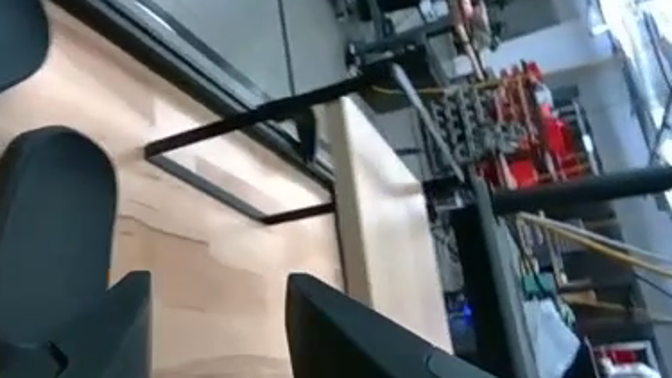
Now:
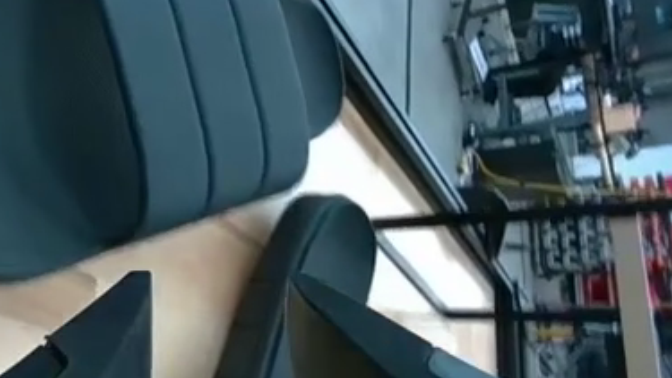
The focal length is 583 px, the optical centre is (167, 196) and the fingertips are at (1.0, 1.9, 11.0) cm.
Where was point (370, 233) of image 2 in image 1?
[102, 155]
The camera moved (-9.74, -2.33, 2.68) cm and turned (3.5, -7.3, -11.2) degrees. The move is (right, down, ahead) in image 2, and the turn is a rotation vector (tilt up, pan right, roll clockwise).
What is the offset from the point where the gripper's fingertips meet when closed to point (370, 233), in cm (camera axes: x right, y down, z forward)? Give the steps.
In image 1: (102, 155)
Lens distortion: small
Without the rotation = (102, 155) rotated by (-3.5, 7.3, 11.2) degrees = (182, 186)
Shift in x = 182 - 370 = -188 px
Pixels from centre = 182 - 167 = 15 px
Depth = (focal length * move right - pixels from centre * move ahead) / shift = (583 * (-9.74) - 15 * 2.68) / (-188) = (-5678.42 - 40.2) / (-188) = -5718.62 / (-188) = 30.4 cm
Right of the camera = (x - centre x) * depth / focal length = (370 - 167) * 30.4 / 583 = 10.6 cm
Down from the camera = (y - centre y) * depth / focal length = (233 - 196) * 30.4 / 583 = 1.9 cm
From the fingertips = (right, down, depth) - fingertips = (10.6, 1.9, 30.4) - (1.0, 1.9, 11.0) = (9.6, 0.0, 19.4) cm
Between the fingers? no
